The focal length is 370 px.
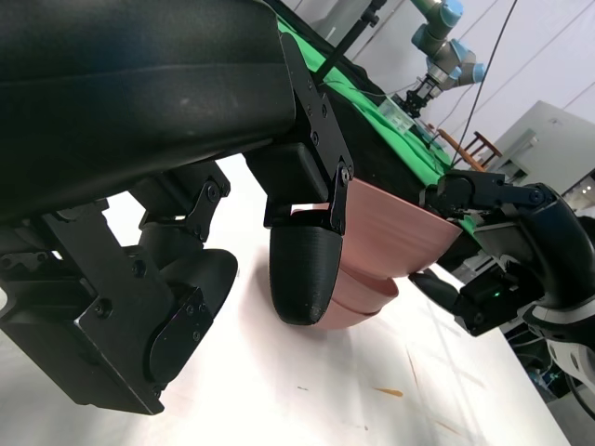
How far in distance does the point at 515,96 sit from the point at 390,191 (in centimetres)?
160.6

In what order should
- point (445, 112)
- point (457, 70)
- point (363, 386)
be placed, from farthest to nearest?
point (445, 112) > point (457, 70) > point (363, 386)

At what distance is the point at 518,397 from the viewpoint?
0.549 m

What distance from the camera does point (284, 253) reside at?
0.127m

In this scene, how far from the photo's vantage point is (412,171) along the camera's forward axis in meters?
1.002

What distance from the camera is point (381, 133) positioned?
3.129 feet

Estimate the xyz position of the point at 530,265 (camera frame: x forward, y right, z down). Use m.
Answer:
(0.244, 0.152, 0.028)

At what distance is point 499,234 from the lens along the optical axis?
0.256 meters

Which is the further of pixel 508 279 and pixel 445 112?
pixel 445 112

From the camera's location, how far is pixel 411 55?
6.317ft

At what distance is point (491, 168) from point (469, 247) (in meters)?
0.676

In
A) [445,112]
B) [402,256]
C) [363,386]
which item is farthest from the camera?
[445,112]

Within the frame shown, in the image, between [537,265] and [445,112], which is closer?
[537,265]

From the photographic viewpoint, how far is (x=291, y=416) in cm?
25.4

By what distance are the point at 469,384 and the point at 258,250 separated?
0.332 meters

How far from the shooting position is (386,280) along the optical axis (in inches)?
12.00

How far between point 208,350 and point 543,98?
2.508 m

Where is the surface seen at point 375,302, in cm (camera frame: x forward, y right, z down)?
(29.8, 5.9, 6.4)

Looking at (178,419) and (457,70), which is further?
(457,70)

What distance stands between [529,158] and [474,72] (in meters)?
0.435

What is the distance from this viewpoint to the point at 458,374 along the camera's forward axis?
1.547 ft

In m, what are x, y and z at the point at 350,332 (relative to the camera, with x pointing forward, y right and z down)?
(0.378, 0.050, 0.112)

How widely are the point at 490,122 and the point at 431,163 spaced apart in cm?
135.5
